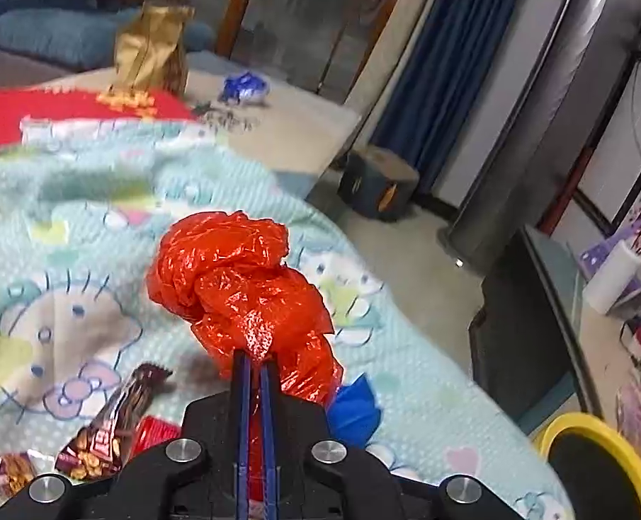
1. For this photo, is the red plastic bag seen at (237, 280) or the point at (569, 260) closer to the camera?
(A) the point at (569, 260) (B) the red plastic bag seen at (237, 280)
B
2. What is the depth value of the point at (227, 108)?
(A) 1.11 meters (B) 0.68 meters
A
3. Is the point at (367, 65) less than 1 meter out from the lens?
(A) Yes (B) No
B
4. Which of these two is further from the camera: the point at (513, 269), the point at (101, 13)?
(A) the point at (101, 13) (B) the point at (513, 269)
A
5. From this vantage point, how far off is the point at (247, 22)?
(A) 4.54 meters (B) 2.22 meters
B
